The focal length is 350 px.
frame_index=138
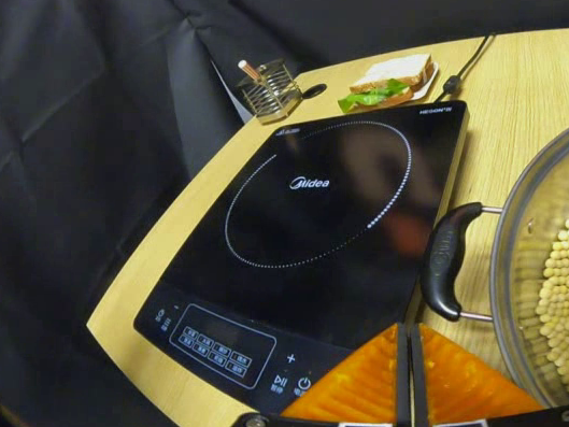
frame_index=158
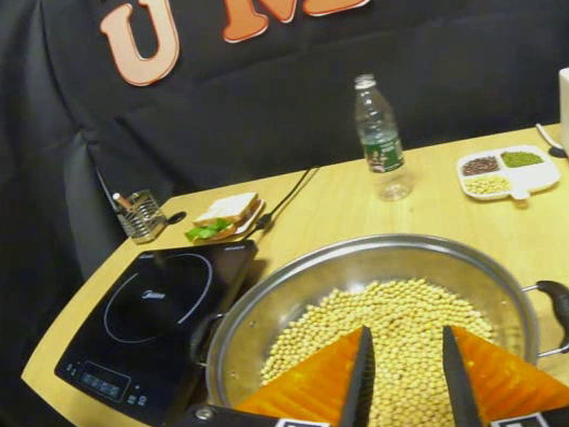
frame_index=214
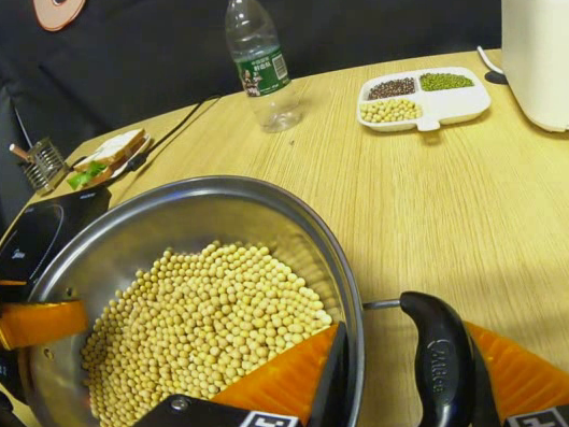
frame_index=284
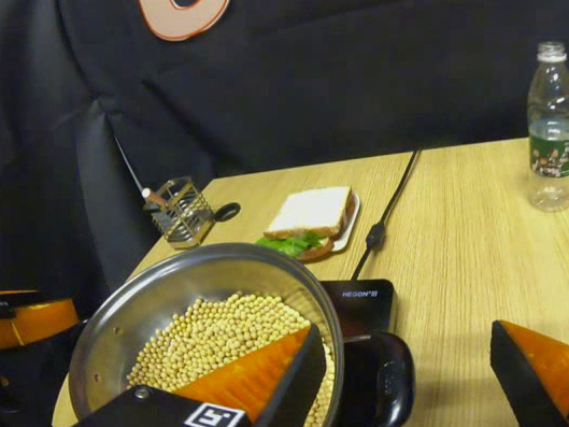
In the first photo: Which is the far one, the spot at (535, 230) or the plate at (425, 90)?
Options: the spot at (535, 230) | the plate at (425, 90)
the plate at (425, 90)
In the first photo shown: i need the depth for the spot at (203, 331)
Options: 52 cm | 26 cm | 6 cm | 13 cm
26 cm
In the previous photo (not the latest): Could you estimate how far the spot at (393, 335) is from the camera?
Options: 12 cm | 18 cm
18 cm
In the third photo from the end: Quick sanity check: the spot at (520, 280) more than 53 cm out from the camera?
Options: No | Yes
No
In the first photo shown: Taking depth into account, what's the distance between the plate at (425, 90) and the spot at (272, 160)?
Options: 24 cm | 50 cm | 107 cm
24 cm
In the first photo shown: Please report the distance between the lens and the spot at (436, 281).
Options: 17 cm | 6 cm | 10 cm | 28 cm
17 cm
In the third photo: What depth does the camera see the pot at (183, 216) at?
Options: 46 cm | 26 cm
26 cm
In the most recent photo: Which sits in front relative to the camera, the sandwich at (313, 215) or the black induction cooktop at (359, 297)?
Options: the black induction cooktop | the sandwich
the black induction cooktop
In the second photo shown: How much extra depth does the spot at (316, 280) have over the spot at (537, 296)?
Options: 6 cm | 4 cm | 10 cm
10 cm
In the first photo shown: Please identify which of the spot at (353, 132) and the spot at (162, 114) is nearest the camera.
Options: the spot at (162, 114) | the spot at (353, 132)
the spot at (353, 132)
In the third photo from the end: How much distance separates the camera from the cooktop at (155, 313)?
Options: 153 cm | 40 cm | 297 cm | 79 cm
40 cm
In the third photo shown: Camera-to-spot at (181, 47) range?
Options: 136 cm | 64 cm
64 cm
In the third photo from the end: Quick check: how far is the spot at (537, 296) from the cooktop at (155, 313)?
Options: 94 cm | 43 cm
43 cm
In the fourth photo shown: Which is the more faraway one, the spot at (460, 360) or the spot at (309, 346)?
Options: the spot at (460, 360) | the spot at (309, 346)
the spot at (460, 360)
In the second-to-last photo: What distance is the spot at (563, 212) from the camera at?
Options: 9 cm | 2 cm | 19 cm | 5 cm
19 cm
